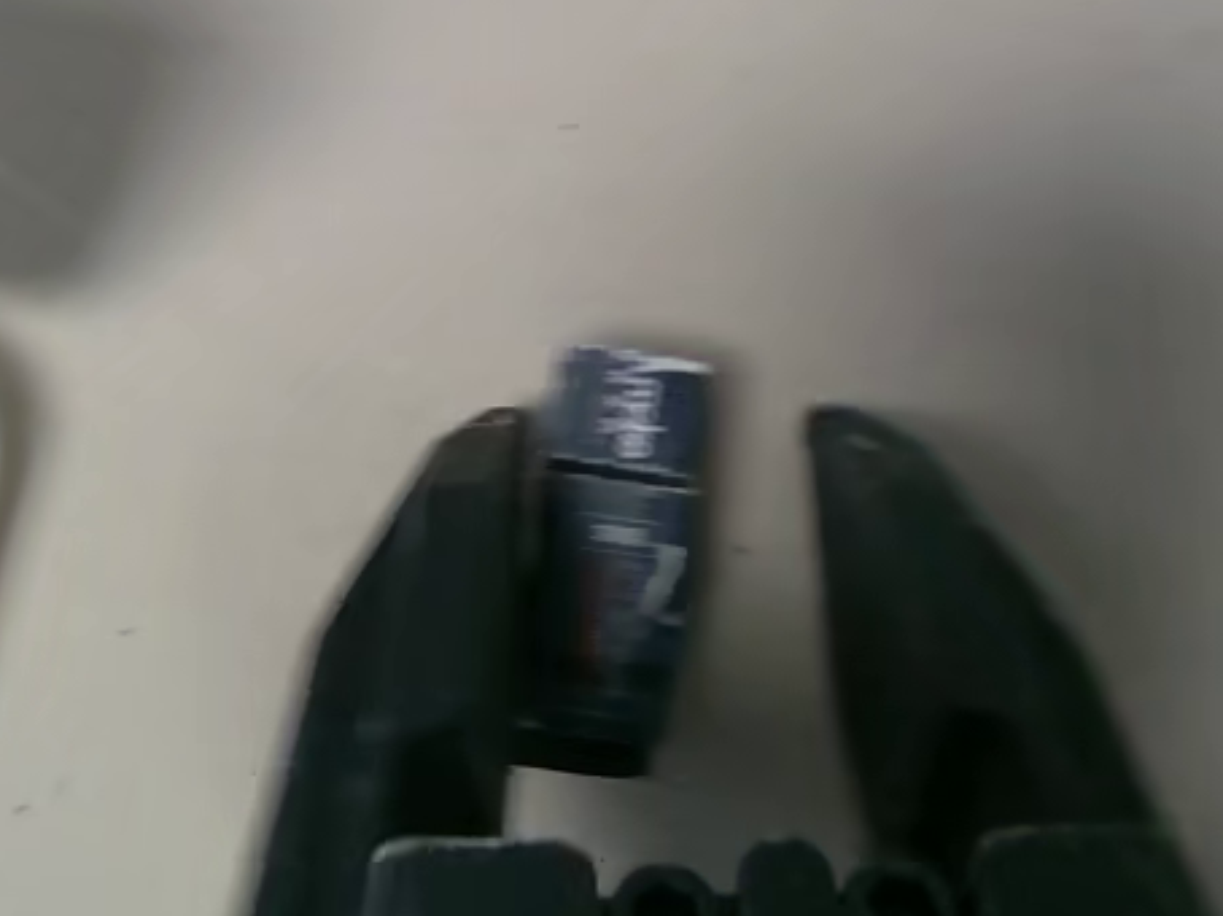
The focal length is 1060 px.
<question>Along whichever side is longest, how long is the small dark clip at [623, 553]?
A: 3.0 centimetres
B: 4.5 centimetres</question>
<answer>B</answer>
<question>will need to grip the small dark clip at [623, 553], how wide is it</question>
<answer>1.7 centimetres</answer>
